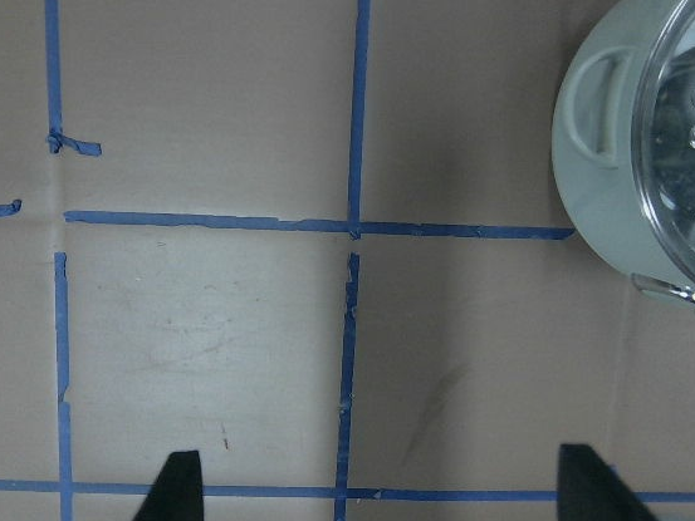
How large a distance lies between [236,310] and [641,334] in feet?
1.145

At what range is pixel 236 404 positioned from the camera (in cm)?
50.1

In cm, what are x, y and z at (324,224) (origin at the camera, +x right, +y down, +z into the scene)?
(-1.9, -3.0, 47.7)

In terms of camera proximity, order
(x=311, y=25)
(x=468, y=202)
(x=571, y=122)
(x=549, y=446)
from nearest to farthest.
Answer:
(x=571, y=122) < (x=311, y=25) < (x=468, y=202) < (x=549, y=446)

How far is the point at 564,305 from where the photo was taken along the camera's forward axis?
1.647 feet

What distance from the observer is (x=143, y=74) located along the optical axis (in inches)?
17.62

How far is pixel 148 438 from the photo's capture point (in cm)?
50.2

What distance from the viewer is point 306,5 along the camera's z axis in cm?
44.6

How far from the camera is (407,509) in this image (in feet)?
1.730

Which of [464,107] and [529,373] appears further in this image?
[529,373]

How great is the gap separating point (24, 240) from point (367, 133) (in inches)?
11.48

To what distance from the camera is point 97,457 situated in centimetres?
50.2

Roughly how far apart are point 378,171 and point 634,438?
1.089 ft

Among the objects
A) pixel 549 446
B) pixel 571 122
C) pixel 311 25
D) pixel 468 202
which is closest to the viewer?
pixel 571 122

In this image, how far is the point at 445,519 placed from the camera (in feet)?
1.743

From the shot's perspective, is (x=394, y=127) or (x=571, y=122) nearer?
(x=571, y=122)

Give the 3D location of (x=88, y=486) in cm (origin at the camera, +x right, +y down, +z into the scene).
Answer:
(-22.7, 19.8, 50.6)

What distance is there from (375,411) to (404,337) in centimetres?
7.1

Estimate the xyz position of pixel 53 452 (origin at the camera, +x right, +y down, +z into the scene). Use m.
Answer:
(-0.255, 0.167, 0.499)

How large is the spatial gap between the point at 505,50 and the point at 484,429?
32.1 centimetres

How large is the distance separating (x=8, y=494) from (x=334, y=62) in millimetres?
464

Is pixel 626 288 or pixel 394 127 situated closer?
pixel 394 127

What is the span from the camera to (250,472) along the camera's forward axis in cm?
51.3
